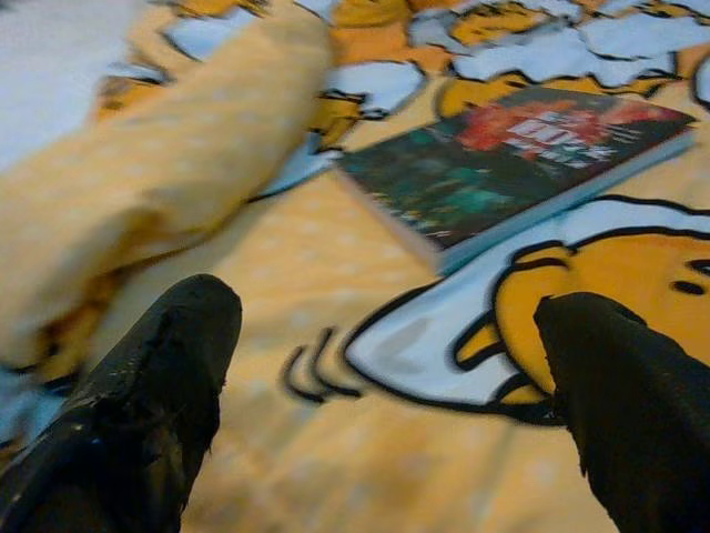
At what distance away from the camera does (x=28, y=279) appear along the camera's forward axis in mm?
246

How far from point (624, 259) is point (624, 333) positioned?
0.579ft

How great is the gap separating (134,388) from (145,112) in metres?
0.297

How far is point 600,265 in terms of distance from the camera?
0.228 meters

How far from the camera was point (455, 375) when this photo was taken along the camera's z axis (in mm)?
205

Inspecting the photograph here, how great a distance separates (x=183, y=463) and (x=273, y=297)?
0.192 metres

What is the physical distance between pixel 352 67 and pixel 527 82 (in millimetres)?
180

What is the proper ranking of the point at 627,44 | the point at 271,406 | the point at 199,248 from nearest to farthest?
the point at 271,406, the point at 199,248, the point at 627,44

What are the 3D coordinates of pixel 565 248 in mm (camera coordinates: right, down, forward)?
(111, -8, 238)

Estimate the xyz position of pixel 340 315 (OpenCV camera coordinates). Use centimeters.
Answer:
(-0.8, 2.8, 24.1)

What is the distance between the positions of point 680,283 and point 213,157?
27.0 centimetres

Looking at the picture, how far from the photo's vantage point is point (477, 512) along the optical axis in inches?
6.81

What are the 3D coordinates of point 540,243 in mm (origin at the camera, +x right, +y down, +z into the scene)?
(99, -11, 241)

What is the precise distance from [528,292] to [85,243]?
9.29 inches

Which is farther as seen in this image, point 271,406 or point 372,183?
point 372,183

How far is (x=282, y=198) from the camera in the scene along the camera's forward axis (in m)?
0.330

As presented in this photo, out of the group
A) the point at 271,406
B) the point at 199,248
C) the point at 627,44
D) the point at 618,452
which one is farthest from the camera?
the point at 627,44

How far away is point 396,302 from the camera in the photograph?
0.773 ft

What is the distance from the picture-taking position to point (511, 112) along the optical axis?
350 mm

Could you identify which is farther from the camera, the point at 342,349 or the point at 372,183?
the point at 372,183

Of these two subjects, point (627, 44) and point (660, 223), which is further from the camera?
point (627, 44)

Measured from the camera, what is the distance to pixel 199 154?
0.290 metres

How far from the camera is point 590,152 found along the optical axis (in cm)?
28.0
